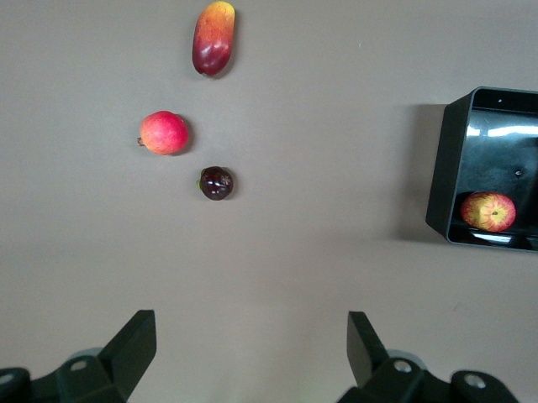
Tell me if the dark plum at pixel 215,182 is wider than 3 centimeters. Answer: Yes
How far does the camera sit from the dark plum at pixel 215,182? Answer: Estimated at 56.7 centimeters.
